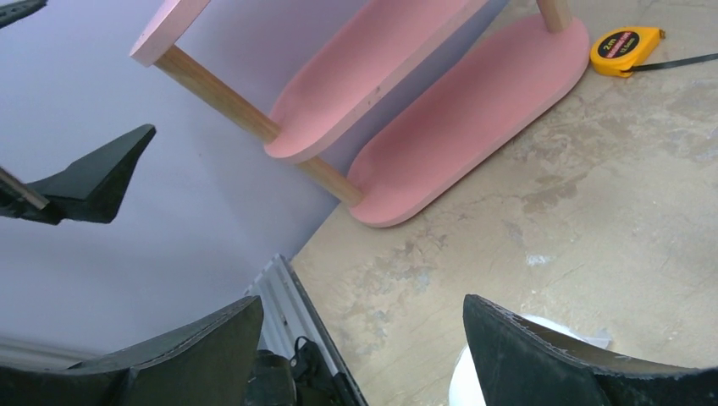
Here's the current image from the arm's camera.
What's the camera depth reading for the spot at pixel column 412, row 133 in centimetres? Depth: 56.8 centimeters.
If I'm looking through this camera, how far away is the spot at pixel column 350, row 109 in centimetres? About 37.2 centimeters.
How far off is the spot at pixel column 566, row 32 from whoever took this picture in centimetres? That's 46.2 centimeters.
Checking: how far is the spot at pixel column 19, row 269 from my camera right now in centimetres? Looks like 48.2 centimeters.
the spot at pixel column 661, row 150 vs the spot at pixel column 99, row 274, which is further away The farther one is the spot at pixel column 99, row 274.
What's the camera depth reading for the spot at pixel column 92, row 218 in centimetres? It's about 25.1 centimeters away.
